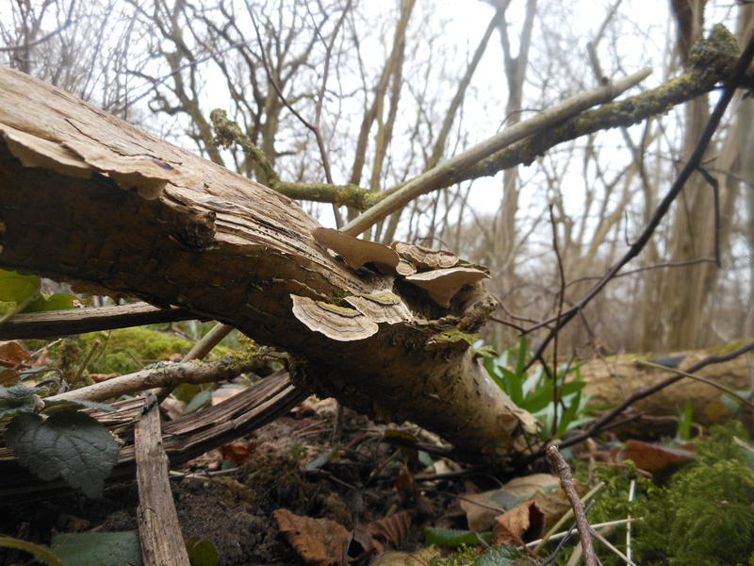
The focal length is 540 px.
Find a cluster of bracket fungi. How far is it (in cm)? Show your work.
Position in the image: (383, 302)
Endpoints: (294, 309), (483, 268)
Size in the image = sqrt((483 - 294)^2 + (309 - 268)^2) = 193 px
True size ≈ 9.0 cm
Depth = focal length * true size / size in the image = 540 * 9.0 / 193 = 25.2 cm
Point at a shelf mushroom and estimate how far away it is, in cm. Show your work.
Position in the image: (446, 282)
Endpoints: (406, 280), (488, 275)
Size in the image = sqrt((488 - 406)^2 + (280 - 275)^2) = 82 px
True size ≈ 4.2 cm
Depth = focal length * true size / size in the image = 540 * 4.2 / 82 = 27.7 cm
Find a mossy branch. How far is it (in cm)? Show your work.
Position in the image: (525, 149)
Endpoints: (272, 187), (751, 74)
Size in the image = sqrt((751 - 272)^2 + (187 - 74)^2) = 492 px
True size ≈ 39.2 cm
Depth = focal length * true size / size in the image = 540 * 39.2 / 492 = 43.0 cm
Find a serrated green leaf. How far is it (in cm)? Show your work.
Position in the image: (64, 448)
Endpoints: (8, 428), (114, 465)
Size in the image = sqrt((114 - 8)^2 + (465 - 428)^2) = 112 px
True size ≈ 4.7 cm
Depth = focal length * true size / size in the image = 540 * 4.7 / 112 = 22.7 cm
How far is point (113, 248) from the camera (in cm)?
19.4
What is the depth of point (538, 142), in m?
0.414
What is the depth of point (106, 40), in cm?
43.3
